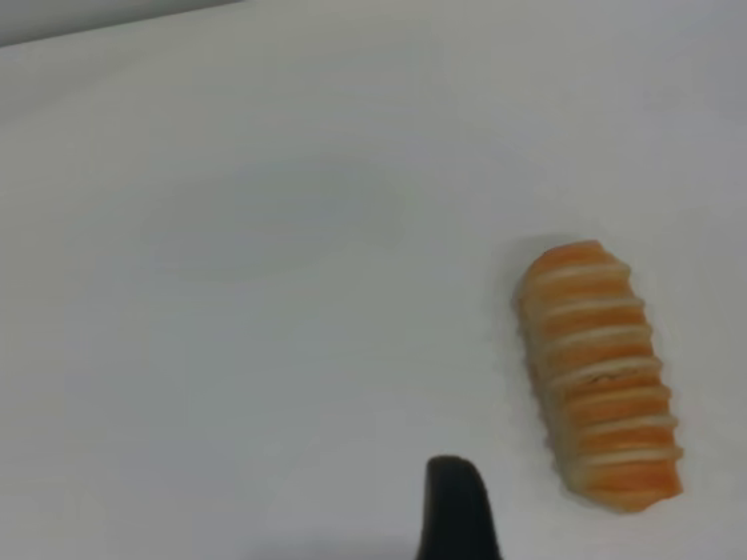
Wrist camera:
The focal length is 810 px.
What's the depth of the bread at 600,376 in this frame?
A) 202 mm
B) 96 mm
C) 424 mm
C
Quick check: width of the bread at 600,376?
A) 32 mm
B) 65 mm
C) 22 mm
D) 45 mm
B
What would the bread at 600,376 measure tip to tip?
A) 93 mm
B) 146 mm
B
